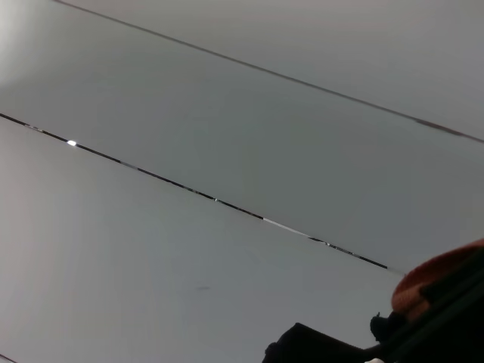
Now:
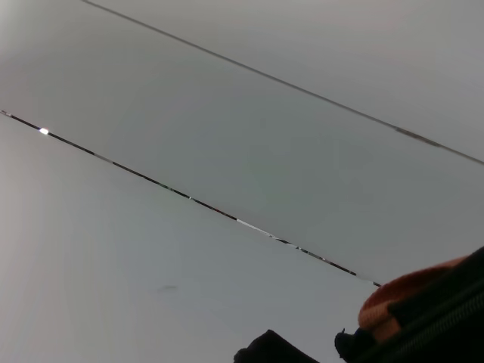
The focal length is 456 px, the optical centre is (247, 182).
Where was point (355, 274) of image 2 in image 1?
[386, 268]
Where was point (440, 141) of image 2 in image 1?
[461, 129]
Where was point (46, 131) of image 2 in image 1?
[74, 142]
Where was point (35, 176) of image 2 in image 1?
[65, 186]
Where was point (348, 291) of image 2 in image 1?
[376, 283]
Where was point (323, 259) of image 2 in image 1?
[352, 253]
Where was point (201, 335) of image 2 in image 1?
[233, 333]
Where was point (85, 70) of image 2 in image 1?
[108, 82]
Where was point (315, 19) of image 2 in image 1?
[329, 18]
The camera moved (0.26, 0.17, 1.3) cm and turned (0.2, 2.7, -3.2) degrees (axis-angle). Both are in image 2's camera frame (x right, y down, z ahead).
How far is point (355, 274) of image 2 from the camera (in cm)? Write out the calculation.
In image 1: (386, 268)
Lens distortion: small
Corrected for the turn = (386, 268) rotated by (-0.2, -2.7, 3.2) degrees = (358, 275)
Parallax in x = 358 - 355 = 3 px, too small to triangulate
Depth by eye ~ 86.9 cm
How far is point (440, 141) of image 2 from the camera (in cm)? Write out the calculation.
In image 1: (461, 129)
Lens distortion: small
Corrected for the turn = (461, 129) rotated by (-0.2, -2.7, 3.2) degrees = (438, 143)
Parallax in x = 438 - 440 = -2 px, too small to triangulate
Depth by eye ~ 49.8 cm
